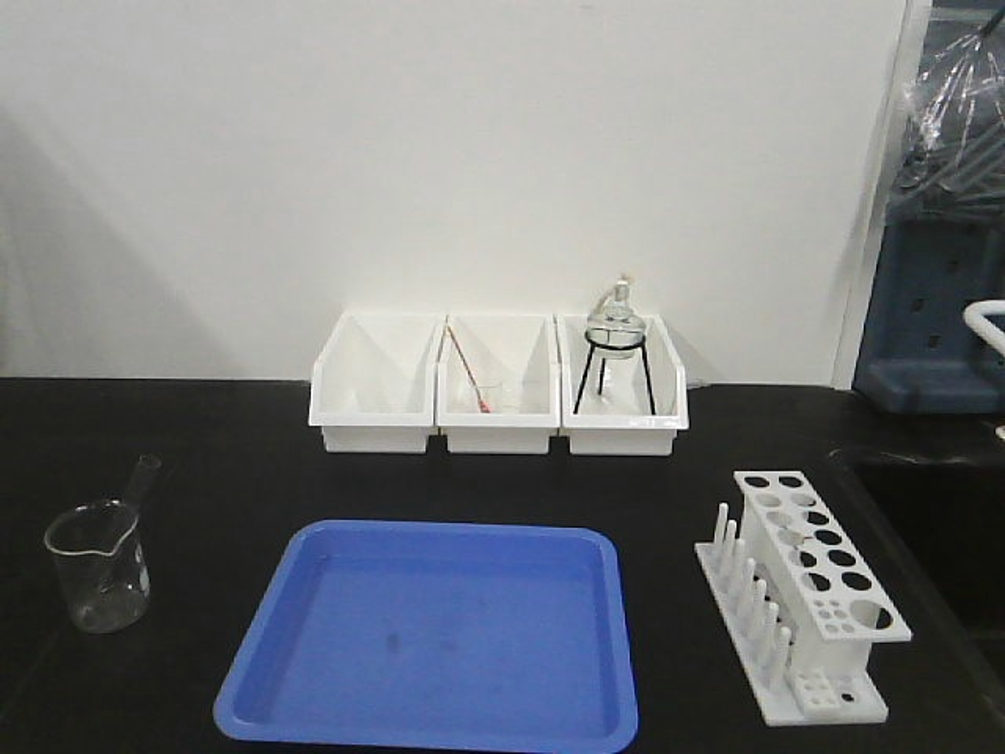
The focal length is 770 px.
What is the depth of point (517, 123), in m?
1.03
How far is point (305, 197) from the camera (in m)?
1.08
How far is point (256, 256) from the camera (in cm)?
111.4
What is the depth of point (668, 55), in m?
1.00
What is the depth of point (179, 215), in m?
1.10
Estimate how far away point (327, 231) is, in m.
1.09
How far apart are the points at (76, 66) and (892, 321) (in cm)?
116.8
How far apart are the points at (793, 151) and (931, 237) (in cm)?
22.4
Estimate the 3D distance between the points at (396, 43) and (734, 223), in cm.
51.7
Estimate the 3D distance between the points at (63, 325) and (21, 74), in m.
0.35
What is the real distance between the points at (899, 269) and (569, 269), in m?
0.46
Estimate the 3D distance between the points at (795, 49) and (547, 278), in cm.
43.7
